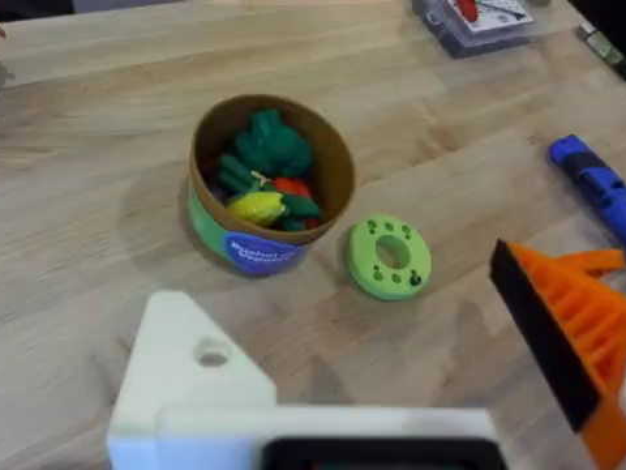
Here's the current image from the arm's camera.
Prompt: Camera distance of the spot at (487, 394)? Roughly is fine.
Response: 456 mm

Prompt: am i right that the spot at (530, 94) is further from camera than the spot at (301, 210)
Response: yes

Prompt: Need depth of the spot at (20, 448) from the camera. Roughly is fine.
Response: 304 mm

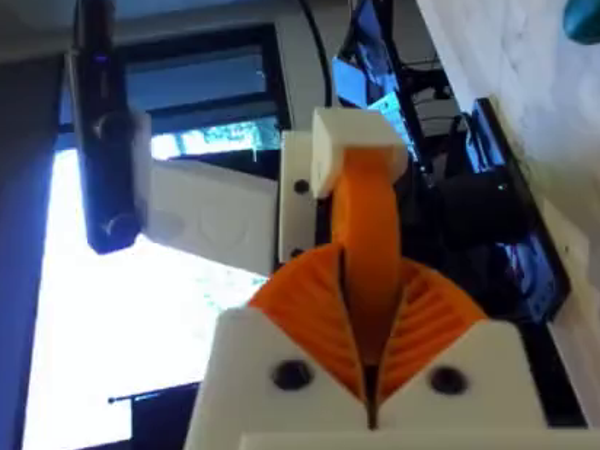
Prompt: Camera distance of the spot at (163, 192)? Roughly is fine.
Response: 339 mm

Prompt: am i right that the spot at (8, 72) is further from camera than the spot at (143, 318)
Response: yes

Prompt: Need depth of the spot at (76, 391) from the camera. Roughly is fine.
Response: 2988 mm

